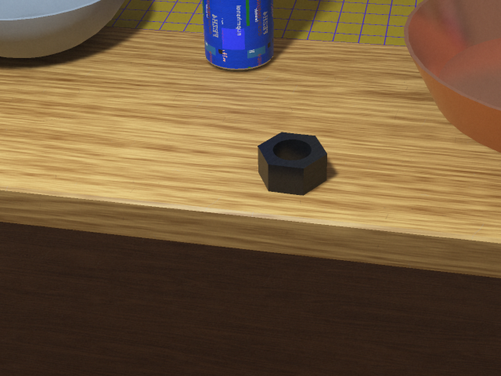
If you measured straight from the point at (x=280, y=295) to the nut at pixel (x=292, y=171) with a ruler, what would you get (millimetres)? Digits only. 945
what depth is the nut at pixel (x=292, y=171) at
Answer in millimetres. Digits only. 584
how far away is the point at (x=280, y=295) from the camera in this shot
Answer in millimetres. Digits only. 1513
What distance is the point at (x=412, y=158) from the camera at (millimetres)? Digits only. 624
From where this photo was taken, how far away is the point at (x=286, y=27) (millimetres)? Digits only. 788
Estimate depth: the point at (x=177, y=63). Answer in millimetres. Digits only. 742
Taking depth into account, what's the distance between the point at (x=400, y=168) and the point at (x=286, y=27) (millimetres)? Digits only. 220
